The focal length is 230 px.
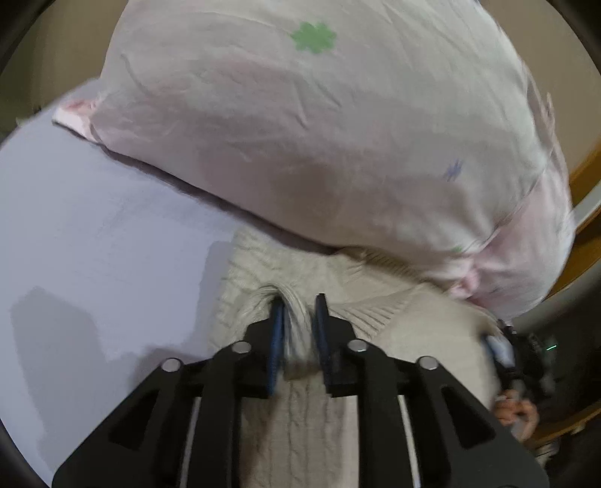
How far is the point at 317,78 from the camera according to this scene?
110 millimetres

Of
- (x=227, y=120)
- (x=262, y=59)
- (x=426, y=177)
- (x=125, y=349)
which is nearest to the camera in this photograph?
(x=125, y=349)

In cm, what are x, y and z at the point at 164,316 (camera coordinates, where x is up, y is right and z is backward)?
(-3.6, -6.9, -10.0)

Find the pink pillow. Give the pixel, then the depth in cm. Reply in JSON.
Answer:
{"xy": [319, 143], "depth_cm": 14.1}

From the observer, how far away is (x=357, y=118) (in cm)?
12.7

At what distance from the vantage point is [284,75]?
11.0 centimetres

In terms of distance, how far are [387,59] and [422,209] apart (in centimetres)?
12.9

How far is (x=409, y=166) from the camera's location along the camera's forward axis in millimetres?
152

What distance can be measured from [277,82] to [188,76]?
0.061 m

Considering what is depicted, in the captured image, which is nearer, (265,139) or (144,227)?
(144,227)

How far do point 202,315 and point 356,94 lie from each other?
0.510ft

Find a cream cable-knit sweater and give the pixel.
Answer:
(394, 323)

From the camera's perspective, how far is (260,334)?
0.288ft

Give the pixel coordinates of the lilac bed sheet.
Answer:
[93, 240]

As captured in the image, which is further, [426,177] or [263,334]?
[426,177]

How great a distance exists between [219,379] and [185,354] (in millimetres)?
48

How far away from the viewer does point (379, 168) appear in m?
0.154

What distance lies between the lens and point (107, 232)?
0.101 meters

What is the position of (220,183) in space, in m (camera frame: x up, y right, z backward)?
(0.048, -0.060, -0.165)

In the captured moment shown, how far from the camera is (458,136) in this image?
13.2 centimetres
